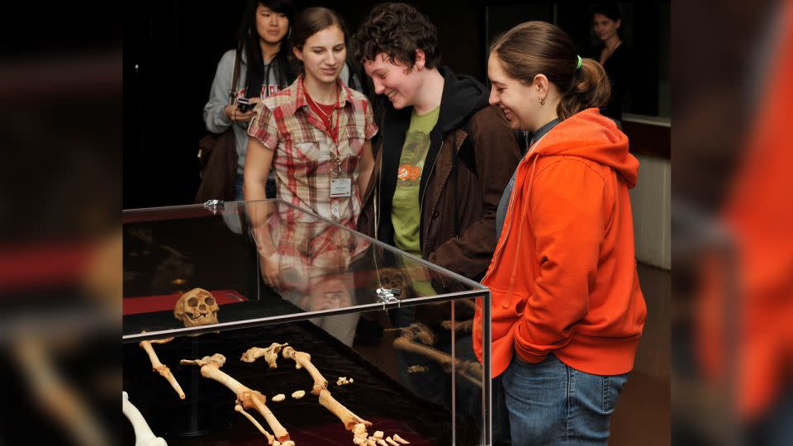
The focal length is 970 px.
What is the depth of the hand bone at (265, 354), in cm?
223.6
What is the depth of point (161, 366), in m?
2.131
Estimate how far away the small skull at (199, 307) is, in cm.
219.7
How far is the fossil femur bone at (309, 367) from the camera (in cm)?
231.8
